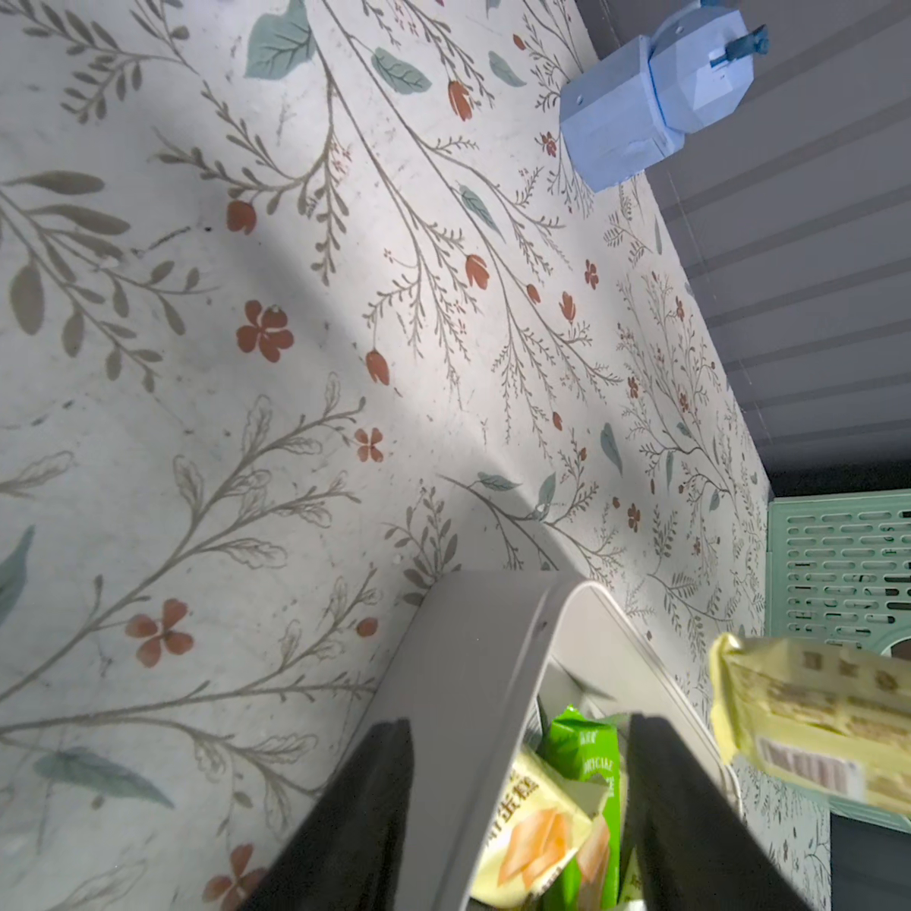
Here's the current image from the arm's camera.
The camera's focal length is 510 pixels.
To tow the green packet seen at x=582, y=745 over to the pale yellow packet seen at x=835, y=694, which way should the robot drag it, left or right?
Right.

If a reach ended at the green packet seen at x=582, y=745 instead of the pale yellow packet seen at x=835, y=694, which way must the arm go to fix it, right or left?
Right.

